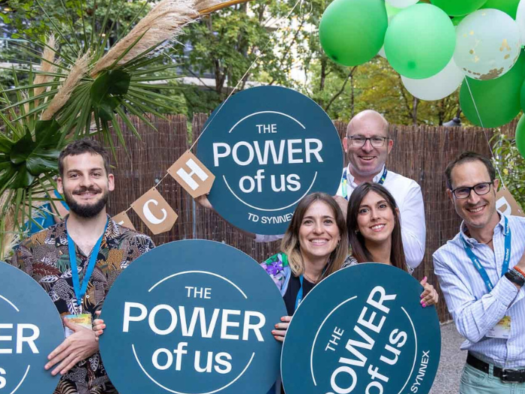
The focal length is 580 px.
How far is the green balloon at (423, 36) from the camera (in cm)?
242.8
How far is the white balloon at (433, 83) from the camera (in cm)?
289.8
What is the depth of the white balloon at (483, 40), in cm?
245.5
